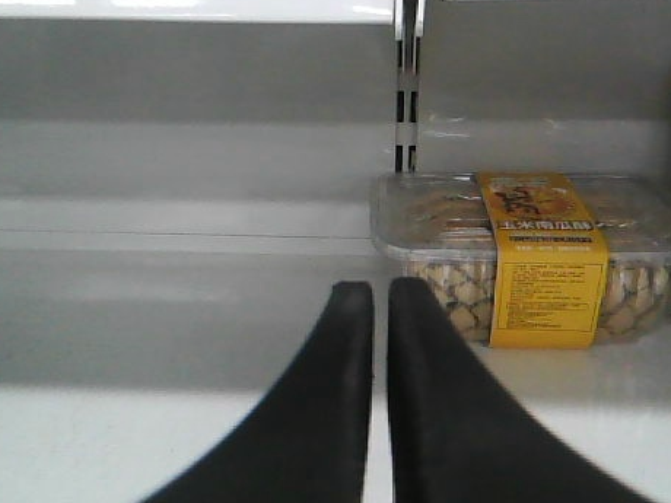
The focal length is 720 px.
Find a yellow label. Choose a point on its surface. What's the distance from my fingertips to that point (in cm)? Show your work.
Where the fingertips would meet: pixel (381, 333), depth ≈ 12.0 cm
Yellow label: pixel (540, 255), depth ≈ 48.6 cm
Forward = object depth − fingertip depth = 48.6 − 12.0 = 36.6 cm
Right of the fingertips ≈ 10.7 cm
Down from the fingertips ≈ 3.9 cm
Distance = √(forward² + right² + down²) = √(36.6² + 10.7² + 3.9²) = 38.3 cm
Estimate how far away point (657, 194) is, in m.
0.59
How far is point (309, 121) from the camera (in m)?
0.63
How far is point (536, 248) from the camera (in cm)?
48.8
